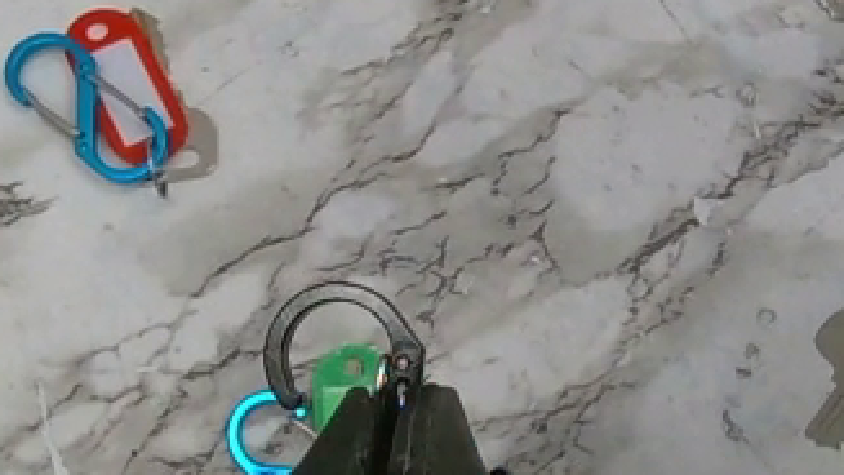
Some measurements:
**Is the blue clip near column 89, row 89 closer to the image's right edge than to its left edge?**
no

**If this photo were printed on thin paper, held up to a light and viewed from the back, on which side would the blue clip be: right or left?**
right

